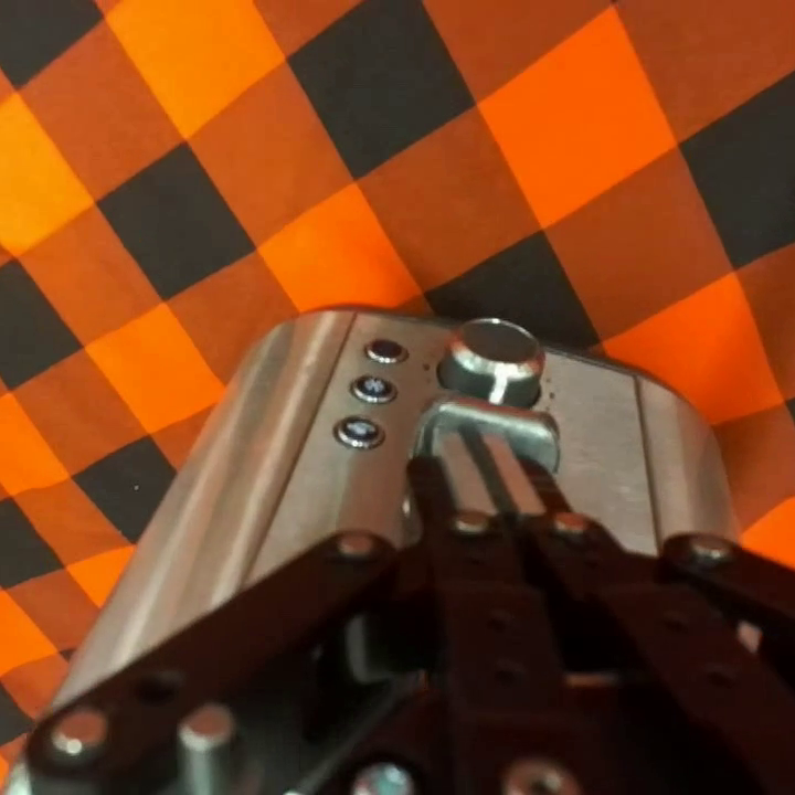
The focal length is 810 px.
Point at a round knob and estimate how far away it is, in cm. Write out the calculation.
Pixel: (491, 366)
Endpoints: (447, 346), (540, 374)
Apparent size = sqrt((540 - 447)^2 + (374 - 346)^2) = 97 px
Physical size: about 2.3 cm
Distance = focal length * physical size / apparent size = 810 * 2.3 / 97 = 19.2 cm
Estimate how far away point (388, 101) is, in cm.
22.8
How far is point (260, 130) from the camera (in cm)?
24.1
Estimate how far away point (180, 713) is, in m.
0.089
